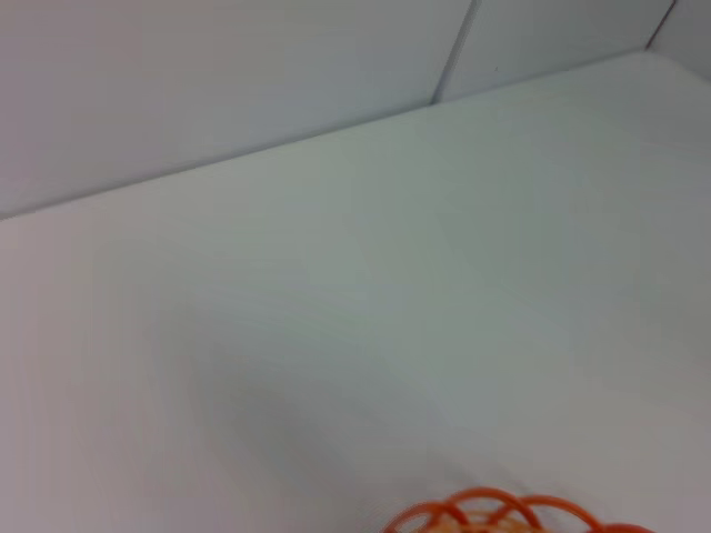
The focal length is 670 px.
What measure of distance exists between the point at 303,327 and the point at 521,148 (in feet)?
0.91

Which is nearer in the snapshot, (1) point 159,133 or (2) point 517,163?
(1) point 159,133

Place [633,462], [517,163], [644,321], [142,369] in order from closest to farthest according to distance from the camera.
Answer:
1. [142,369]
2. [633,462]
3. [644,321]
4. [517,163]

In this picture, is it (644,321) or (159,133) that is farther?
(644,321)

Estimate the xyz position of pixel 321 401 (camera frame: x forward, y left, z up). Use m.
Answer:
(0.308, 0.012, -0.060)

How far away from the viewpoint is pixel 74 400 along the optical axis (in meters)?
0.28

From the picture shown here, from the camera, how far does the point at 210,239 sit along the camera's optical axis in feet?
1.19

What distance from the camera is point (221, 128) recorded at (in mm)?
393

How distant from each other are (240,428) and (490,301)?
0.17 metres

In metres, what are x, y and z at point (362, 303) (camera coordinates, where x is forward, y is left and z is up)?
(0.359, -0.008, -0.018)

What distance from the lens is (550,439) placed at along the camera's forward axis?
328mm

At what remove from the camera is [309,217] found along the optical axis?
399 mm

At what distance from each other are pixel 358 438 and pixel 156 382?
0.298ft

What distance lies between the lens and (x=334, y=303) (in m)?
0.35

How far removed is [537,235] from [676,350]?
10.8cm

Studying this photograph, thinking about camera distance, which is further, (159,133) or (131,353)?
(159,133)

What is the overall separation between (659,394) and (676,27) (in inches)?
20.39

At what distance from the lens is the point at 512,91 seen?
0.60m

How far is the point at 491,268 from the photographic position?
411 mm

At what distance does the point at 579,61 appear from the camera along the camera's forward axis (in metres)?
0.66

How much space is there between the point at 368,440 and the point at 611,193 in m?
0.32

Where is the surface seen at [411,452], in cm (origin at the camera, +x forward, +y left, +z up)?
(30.1, -2.8, -8.1)

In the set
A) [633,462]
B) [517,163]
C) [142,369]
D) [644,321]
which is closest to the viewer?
[142,369]
